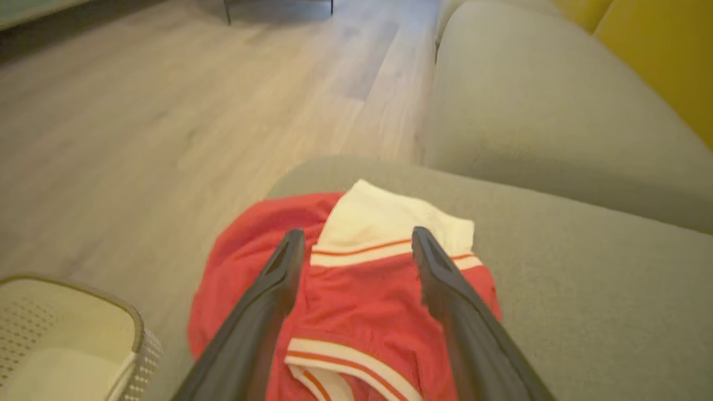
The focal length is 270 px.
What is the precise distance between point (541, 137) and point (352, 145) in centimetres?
61.3

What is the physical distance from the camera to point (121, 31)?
4.569ft

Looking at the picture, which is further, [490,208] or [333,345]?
[490,208]

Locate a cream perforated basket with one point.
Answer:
[66,334]

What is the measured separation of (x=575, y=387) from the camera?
183 mm

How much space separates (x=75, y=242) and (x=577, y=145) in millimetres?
1093

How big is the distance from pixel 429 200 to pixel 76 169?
1.04m

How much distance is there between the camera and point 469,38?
79.6 cm

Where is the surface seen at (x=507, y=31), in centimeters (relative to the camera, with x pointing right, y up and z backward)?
(44.6, 53.7, -78.4)

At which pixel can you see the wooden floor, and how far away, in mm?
[166, 112], 981 mm

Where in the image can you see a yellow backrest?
(668,44)

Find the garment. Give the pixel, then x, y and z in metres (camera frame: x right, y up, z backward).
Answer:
(356, 306), at (0.000, -0.065, -0.189)

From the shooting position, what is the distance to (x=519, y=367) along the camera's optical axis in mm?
54

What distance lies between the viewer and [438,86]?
0.88m

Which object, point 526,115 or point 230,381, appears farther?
point 526,115

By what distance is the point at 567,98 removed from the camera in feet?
1.74

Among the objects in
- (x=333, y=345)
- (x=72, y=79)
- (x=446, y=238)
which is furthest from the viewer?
(x=72, y=79)

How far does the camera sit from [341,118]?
106.4 cm

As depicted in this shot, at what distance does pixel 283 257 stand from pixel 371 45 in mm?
1795

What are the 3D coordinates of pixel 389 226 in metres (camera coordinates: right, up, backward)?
(0.026, -0.012, -0.222)

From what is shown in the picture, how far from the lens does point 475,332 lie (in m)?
0.06
